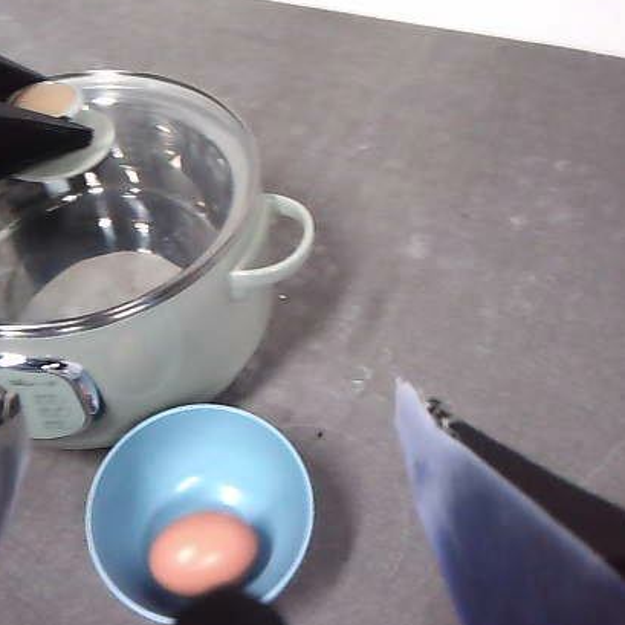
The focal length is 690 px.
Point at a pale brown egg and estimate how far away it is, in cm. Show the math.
Location: (205, 552)
Endpoints: (149, 569), (255, 534)
Size in pixels = sqrt((255 - 149)^2 + (569 - 534)^2) = 112 px
Real size: about 6.0 cm
Distance = focal length * real size / size in pixels = 690 * 6.0 / 112 = 37.0 cm
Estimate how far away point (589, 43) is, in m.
0.698
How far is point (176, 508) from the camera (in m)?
0.410
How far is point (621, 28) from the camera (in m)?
0.672
